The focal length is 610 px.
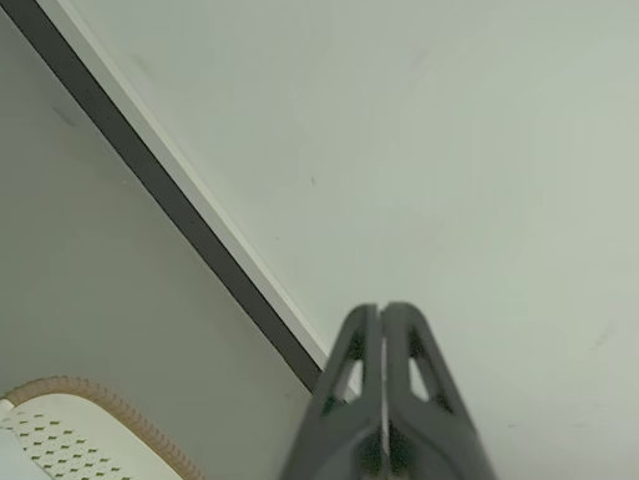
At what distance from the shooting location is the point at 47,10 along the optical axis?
0.666 m

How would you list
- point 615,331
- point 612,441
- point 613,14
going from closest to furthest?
1. point 613,14
2. point 615,331
3. point 612,441

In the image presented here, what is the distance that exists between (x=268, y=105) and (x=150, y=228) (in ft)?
0.704

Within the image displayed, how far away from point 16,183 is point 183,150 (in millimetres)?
188

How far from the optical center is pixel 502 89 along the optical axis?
2.040ft

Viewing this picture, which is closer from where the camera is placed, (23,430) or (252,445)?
(23,430)

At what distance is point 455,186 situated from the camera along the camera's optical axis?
69.2 cm

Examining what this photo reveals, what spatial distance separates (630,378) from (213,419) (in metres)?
0.560

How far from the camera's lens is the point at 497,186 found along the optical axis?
681 millimetres

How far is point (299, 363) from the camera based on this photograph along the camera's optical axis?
0.895m

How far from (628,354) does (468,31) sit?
1.567 ft

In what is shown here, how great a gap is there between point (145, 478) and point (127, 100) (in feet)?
1.378

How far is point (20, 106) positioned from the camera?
2.164ft

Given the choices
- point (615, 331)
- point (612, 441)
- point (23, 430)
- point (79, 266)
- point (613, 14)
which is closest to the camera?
point (23, 430)

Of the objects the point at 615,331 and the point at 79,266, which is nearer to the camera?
the point at 79,266

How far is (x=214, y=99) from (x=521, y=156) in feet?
1.132

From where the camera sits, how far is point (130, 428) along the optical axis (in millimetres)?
454

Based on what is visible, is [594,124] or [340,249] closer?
[594,124]

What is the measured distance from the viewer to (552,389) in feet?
2.733

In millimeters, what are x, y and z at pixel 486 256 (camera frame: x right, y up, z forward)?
(207, -20, 735)

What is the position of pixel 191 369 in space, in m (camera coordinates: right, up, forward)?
(-0.152, -0.156, 0.737)

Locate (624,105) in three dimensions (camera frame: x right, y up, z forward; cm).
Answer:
(31.3, 13.9, 60.3)

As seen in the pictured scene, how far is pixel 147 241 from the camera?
2.465 ft
